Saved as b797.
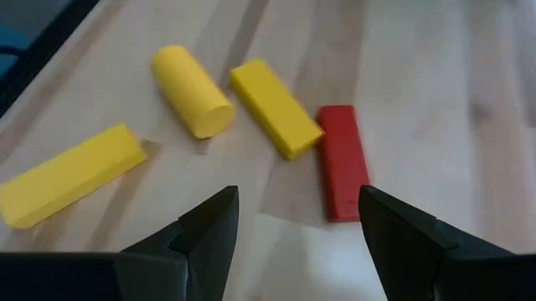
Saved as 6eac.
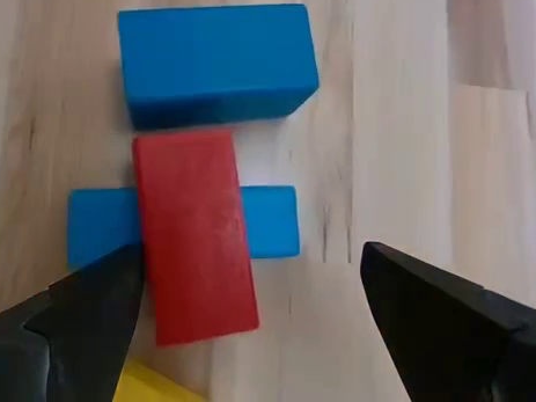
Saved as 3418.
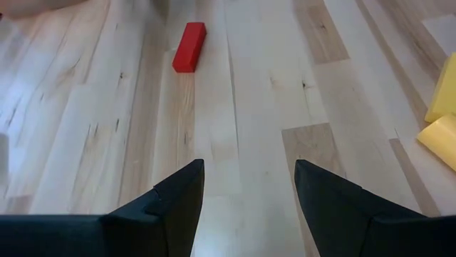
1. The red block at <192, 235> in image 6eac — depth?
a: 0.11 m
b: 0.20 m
a: 0.11 m
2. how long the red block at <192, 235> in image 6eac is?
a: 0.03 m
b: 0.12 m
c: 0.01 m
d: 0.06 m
d: 0.06 m
